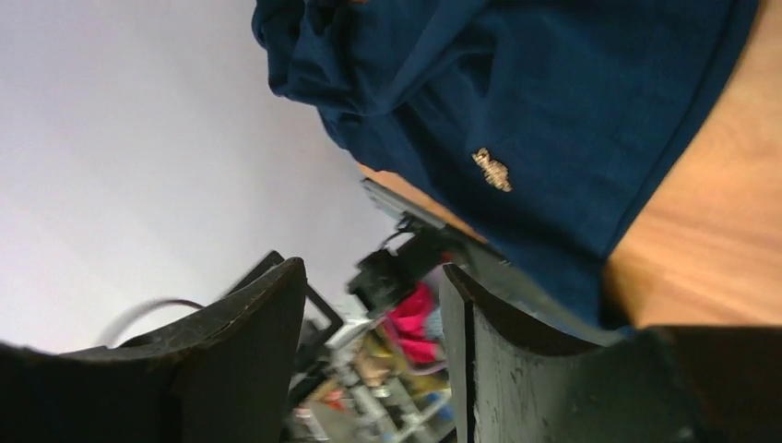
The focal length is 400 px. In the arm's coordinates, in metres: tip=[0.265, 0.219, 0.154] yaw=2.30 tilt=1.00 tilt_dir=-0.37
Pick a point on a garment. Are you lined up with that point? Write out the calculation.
Garment: at (571, 85)
Going straight down, the gripper lands at: (620, 87)
Error right in the picture ≈ -0.018 m
Error up in the picture ≈ -0.017 m
Picture right, in the arm's axes = (cos(yaw), sin(yaw)) = (cos(2.30), sin(2.30)) = (-0.666, 0.746)
Picture up, in the arm's axes = (-sin(yaw), cos(yaw)) = (-0.746, -0.666)
Move = error right × picture right + error up × picture up = -0.018 × (-0.666, 0.746) + (-0.017) × (-0.746, -0.666) = (0.025, -0.002) m
New position = tip + move = (0.265, 0.219) + (0.025, -0.002) = (0.290, 0.217) m
Length of the move = √(0.025² + (-0.002)²) = 0.025 m
Lined up (within 0.02 m)? 0.025 ≥ 0.02, so no
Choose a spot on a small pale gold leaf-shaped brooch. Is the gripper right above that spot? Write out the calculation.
Small pale gold leaf-shaped brooch: at (495, 171)
Going straight down, the gripper lands at: (620, 87)
Error right in the picture ≈ -0.031 m
Error up in the picture ≈ -0.148 m
Picture right, in the arm's axes = (cos(yaw), sin(yaw)) = (cos(2.30), sin(2.30)) = (-0.666, 0.746)
Picture up, in the arm's axes = (-sin(yaw), cos(yaw)) = (-0.746, -0.666)
Move = error right × picture right + error up × picture up = -0.031 × (-0.666, 0.746) + (-0.148) × (-0.746, -0.666) = (0.131, 0.075) m
New position = tip + move = (0.265, 0.219) + (0.131, 0.075) = (0.396, 0.294) m
Length of the move = √(0.131² + 0.075²) = 0.151 m
Lined up (within 0.02 m)? 0.151 ≥ 0.02, so no
